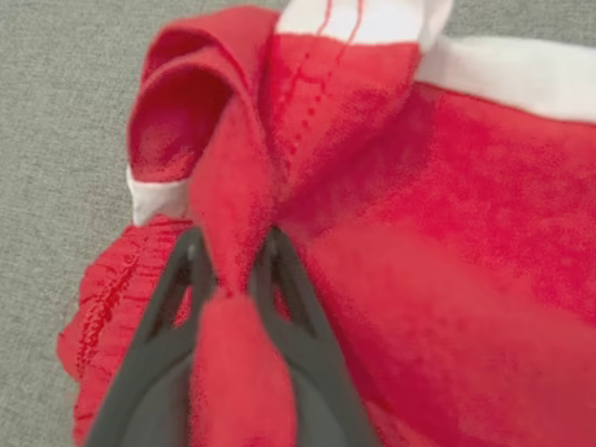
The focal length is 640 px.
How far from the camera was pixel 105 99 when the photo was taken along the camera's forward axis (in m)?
0.234

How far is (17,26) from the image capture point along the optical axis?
0.264 meters

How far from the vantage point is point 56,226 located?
0.218m

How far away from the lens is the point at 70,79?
24.3 centimetres

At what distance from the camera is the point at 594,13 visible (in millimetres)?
203

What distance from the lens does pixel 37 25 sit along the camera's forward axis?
0.261 meters

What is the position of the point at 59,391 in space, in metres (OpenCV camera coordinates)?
(-0.075, 0.054, 0.197)

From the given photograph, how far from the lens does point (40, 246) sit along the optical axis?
0.217 meters

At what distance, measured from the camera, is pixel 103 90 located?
0.236 meters

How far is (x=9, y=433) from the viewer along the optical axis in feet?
0.645
